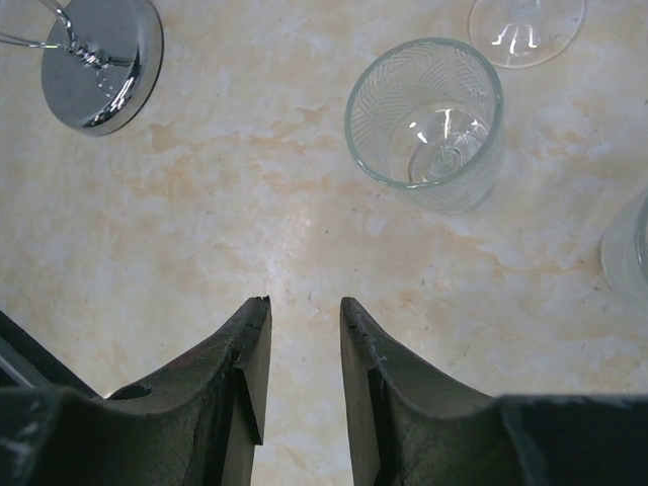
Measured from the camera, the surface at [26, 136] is 0.472 m away.
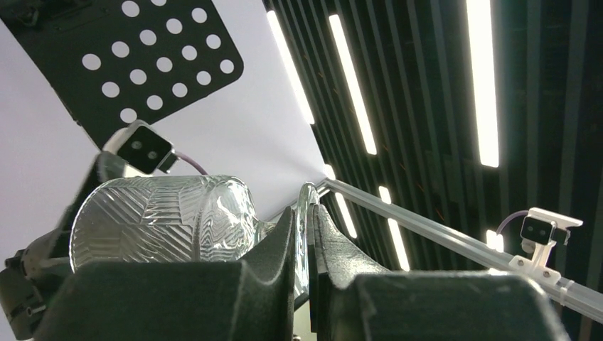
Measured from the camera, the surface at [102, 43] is 0.438 m away.
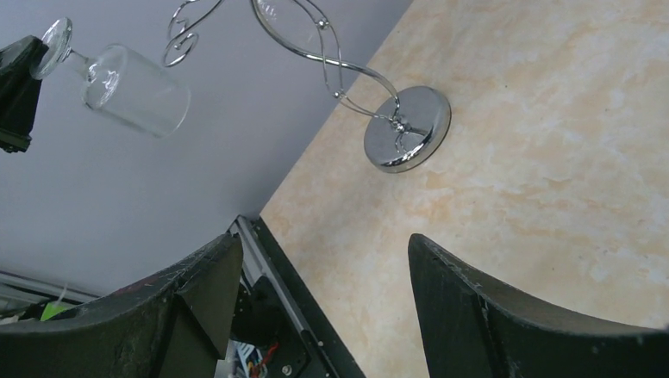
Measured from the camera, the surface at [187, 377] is 0.093 m away.
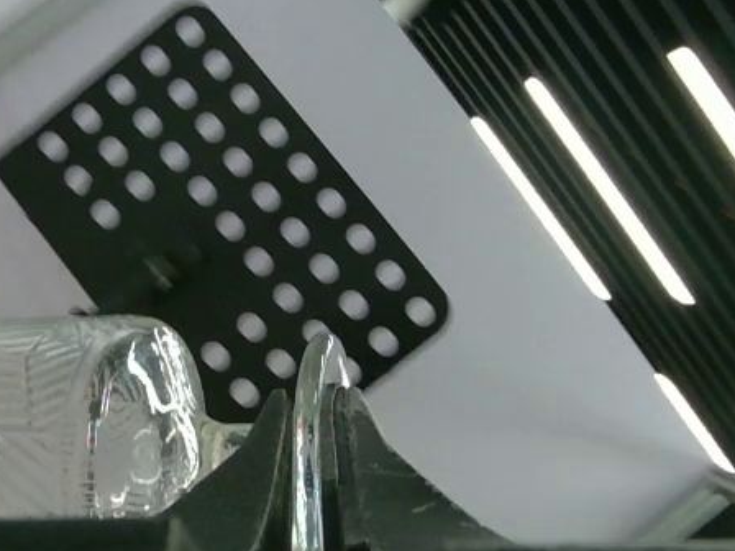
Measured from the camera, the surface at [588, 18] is 2.526 m away.
